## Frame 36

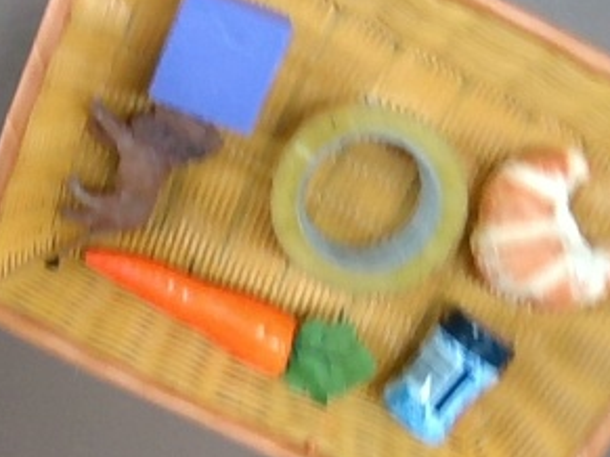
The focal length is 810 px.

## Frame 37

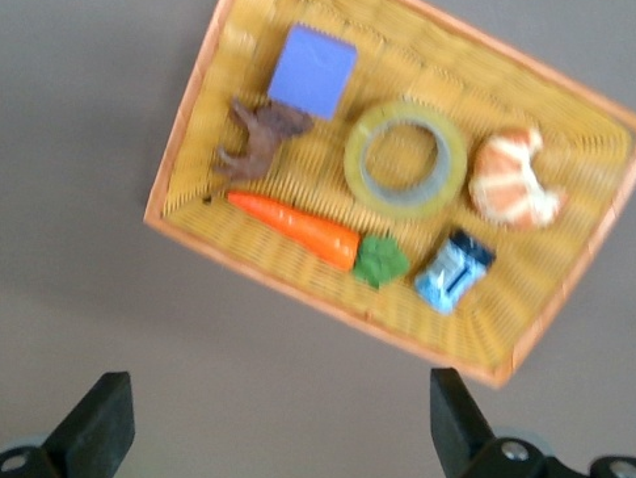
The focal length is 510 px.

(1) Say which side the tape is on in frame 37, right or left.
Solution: Right
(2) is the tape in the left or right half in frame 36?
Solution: Right
